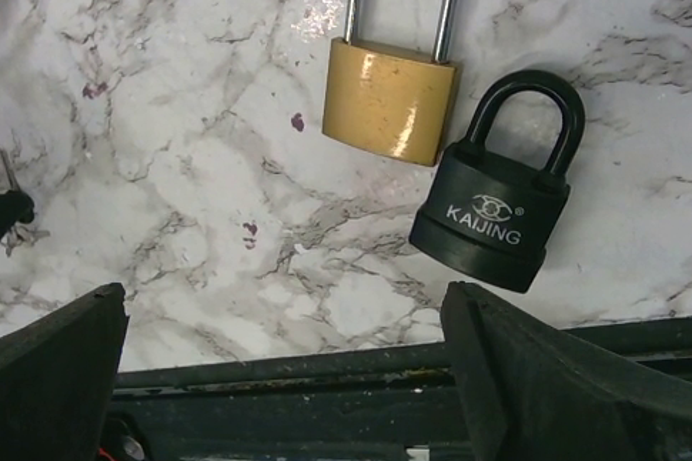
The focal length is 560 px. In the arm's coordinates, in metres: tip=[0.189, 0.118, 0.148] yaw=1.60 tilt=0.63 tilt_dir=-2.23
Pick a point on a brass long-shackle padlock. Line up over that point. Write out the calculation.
Brass long-shackle padlock: pixel (394, 99)
Going straight down, the gripper lands at: (433, 153)
Error right in the image ≈ -0.018 m
Error up in the image ≈ 0.022 m
Image right, in the arm's axes = (cos(yaw), sin(yaw)) = (cos(1.60), sin(1.60)) = (-0.029, 1.000)
Image up, in the arm's axes = (-sin(yaw), cos(yaw)) = (-1.000, -0.029)
Move = error right × image right + error up × image up = -0.018 × (-0.029, 1.000) + 0.022 × (-1.000, -0.029) = (-0.021, -0.019) m
Goal = tip + move = (0.189, 0.118) + (-0.021, -0.019) = (0.168, 0.099) m
Length of the move = √((-0.021)² + (-0.019)²) = 0.028 m
Lined up before the move (within 0.02 m)? 0.028 ≥ 0.02, so no
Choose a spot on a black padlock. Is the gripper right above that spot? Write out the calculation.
Black padlock: pixel (494, 213)
Going straight down, the gripper lands at: (433, 153)
Error right in the image ≈ 0.030 m
Error up in the image ≈ -0.018 m
Image right, in the arm's axes = (cos(yaw), sin(yaw)) = (cos(1.60), sin(1.60)) = (-0.029, 1.000)
Image up, in the arm's axes = (-sin(yaw), cos(yaw)) = (-1.000, -0.029)
Move = error right × image right + error up × image up = 0.030 × (-0.029, 1.000) + (-0.018) × (-1.000, -0.029) = (0.017, 0.031) m
Goal = tip + move = (0.189, 0.118) + (0.017, 0.031) = (0.206, 0.149) m
Length of the move = √(0.017² + 0.031²) = 0.035 m
Lined up (within 0.02 m)? 0.035 ≥ 0.02, so no
